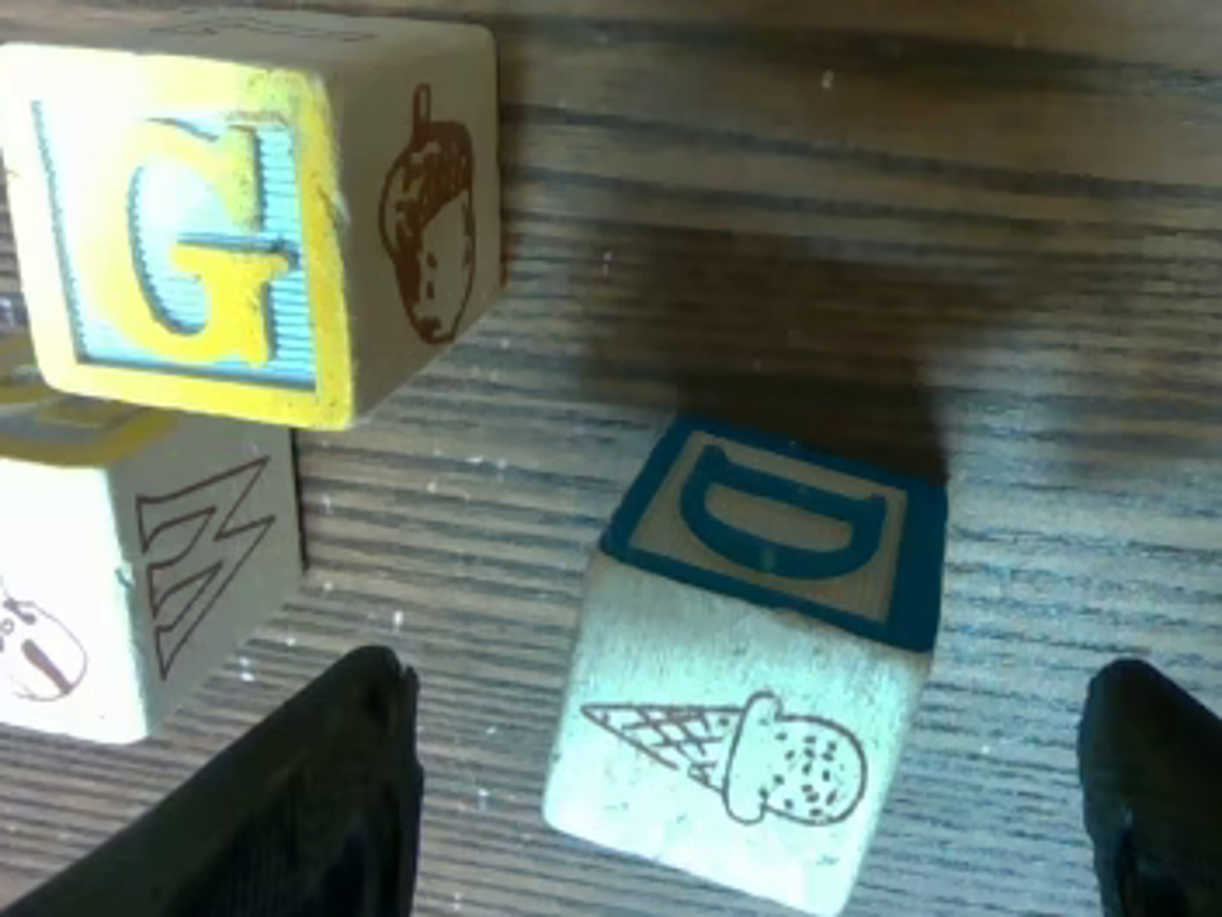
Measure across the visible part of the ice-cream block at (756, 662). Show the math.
Actual size ≈ 2.8 cm
Endpoints: (584, 610), (913, 711)
Size in the image = sqrt((913 - 584)^2 + (711 - 610)^2) = 344 px
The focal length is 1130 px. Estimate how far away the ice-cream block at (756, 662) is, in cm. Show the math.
Depth = focal length * actual size / size in the image = 1130 * 2.8 / 344 = 9.2 cm
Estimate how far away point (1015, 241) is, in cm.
10.8
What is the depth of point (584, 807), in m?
0.098
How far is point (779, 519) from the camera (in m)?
0.104
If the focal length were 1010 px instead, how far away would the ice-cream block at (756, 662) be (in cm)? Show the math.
Depth = focal length * actual size / size in the image = 1010 * 2.8 / 344 = 8.2 cm
